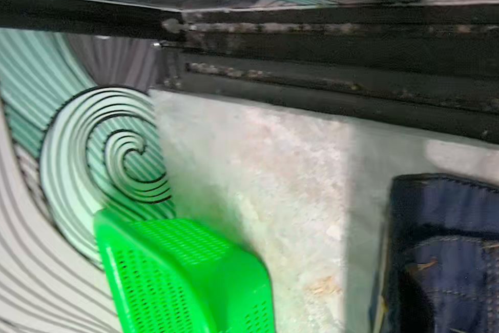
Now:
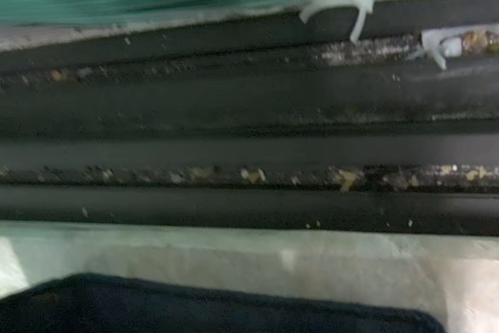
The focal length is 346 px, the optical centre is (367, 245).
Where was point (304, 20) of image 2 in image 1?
out of view
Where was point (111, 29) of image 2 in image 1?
out of view
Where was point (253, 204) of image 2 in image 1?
out of view
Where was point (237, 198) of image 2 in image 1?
out of view
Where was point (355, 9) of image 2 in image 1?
out of view
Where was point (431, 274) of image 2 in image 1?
out of view
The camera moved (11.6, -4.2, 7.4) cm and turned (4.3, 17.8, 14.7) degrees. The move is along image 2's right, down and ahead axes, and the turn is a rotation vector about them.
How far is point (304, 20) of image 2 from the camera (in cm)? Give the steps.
In image 1: out of view, so can't triangulate
Depth by eye ≈ 13.0 cm
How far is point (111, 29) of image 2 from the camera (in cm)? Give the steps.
In image 1: out of view, so can't triangulate
Depth by eye ≈ 15.4 cm
